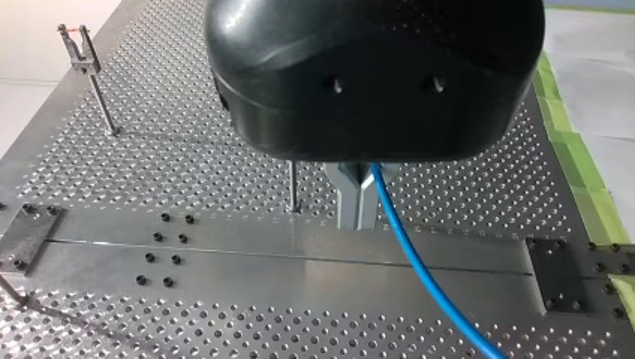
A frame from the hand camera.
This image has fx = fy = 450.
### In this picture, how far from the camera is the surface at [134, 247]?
The camera is 544 millimeters from the surface at [134, 247].

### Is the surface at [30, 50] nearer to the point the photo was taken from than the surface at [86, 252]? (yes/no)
no

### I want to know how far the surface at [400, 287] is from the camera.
519 millimeters.

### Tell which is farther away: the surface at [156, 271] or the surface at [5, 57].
The surface at [5, 57].

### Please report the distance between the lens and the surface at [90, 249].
It's roughly 540 millimeters from the lens.

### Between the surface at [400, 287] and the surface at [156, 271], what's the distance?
Around 280 millimeters, point to point.

